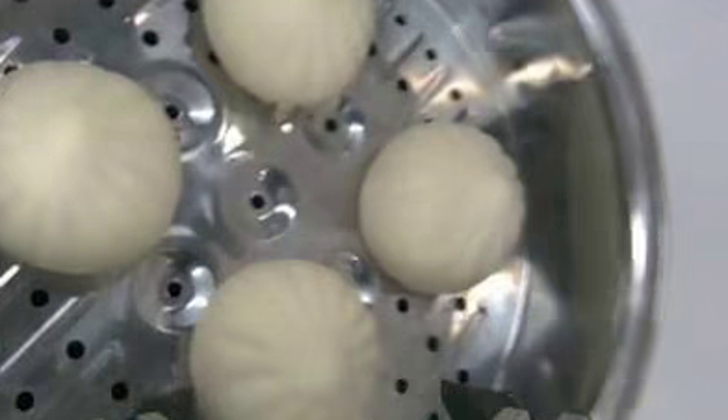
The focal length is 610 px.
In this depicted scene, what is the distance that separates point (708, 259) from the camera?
0.466m

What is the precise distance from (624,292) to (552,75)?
10.5 centimetres

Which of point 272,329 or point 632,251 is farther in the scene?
point 632,251

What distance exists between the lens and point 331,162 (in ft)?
0.919

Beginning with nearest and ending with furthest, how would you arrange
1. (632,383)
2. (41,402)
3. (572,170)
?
(41,402) → (632,383) → (572,170)

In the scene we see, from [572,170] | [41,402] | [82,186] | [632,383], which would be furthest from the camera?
[572,170]

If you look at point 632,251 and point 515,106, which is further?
point 515,106

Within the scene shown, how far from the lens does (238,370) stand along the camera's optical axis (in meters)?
0.232

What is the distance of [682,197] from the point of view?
0.489 m

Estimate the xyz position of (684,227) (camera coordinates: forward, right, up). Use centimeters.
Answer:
(48.4, 23.7, -1.4)

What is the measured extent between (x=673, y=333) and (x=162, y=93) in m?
0.409

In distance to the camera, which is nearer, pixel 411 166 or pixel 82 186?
pixel 82 186

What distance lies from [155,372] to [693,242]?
40.9 centimetres

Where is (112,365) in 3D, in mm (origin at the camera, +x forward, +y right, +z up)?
(220, -96, -59)

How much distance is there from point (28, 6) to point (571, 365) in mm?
264

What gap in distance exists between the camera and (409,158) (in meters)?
0.262

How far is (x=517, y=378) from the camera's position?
0.920 ft

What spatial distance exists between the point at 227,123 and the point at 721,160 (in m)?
0.374

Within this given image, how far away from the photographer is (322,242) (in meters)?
0.270

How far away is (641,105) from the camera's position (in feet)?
0.875

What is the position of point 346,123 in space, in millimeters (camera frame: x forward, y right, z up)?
(287, -9, 39)

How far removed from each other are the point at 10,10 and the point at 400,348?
0.215m

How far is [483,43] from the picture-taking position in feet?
1.022
